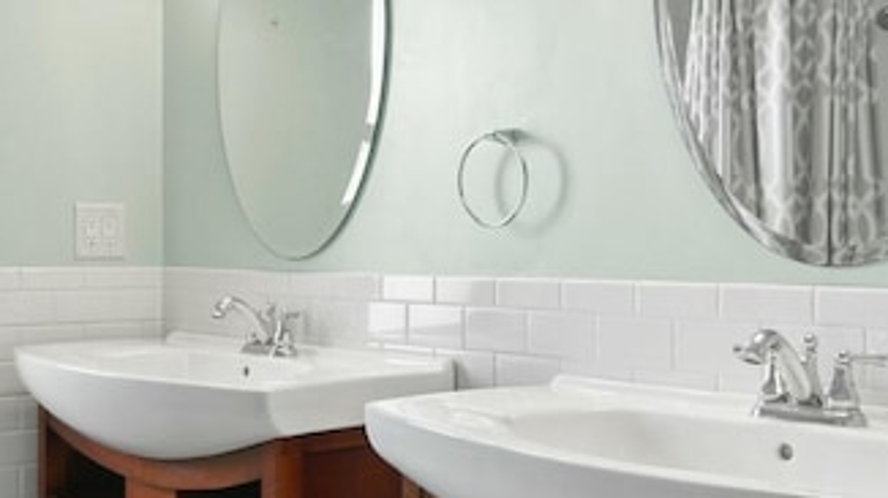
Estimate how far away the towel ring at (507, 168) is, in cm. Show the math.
Edge pixels: (494, 128), (493, 233)
True size ≈ 18.7 cm
Size in pixels = √((494 − 493)² + (233 − 128)²) = 105 px
Focal length ≈ 1300 px
Depth = focal length × true size / size in pixels = 1300 × 18.7 / 105 = 231.5 cm
